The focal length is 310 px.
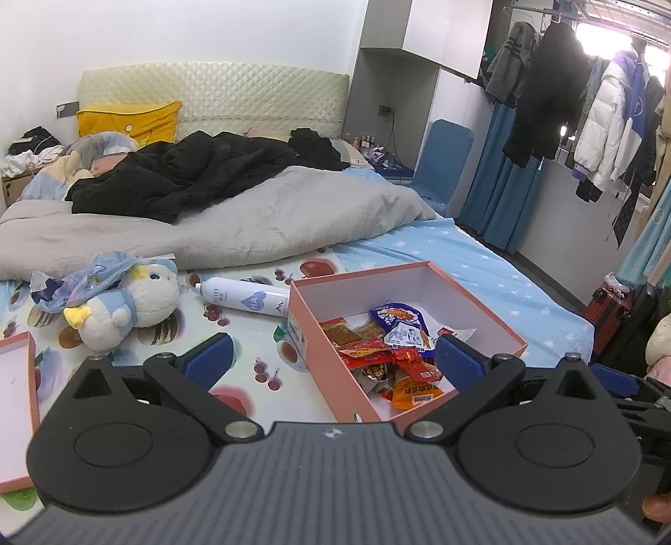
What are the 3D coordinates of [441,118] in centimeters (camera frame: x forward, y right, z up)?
(188.8, 72.0, 98.8)

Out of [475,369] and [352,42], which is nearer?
[475,369]

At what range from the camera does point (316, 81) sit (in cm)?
188.1

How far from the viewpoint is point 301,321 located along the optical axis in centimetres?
52.6

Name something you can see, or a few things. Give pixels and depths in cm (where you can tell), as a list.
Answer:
- grey duvet (252, 226): 78.7 cm
- red suitcase (607, 306)
- blue chair (445, 164): 192.2 cm
- open pink box (310, 339): 50.4 cm
- plush bird (126, 306): 46.0 cm
- white bottle (243, 297): 60.3 cm

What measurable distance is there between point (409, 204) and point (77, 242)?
3.401 feet

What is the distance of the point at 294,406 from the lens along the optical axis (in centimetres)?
46.3

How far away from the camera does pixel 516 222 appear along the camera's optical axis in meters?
2.28

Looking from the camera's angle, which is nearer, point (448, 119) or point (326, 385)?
point (326, 385)

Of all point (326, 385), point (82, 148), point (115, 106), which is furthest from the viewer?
point (115, 106)

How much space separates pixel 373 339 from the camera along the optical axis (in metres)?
0.57

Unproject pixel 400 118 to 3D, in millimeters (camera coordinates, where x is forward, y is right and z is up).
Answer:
(2167, 491, 1097)

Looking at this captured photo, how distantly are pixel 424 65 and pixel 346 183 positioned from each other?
4.807 feet

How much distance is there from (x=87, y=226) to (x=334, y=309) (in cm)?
67.2

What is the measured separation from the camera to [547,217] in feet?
6.83

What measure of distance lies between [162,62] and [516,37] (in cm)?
204.3

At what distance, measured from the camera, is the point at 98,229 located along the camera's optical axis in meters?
0.64

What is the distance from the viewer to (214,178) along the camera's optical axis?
2.872 ft
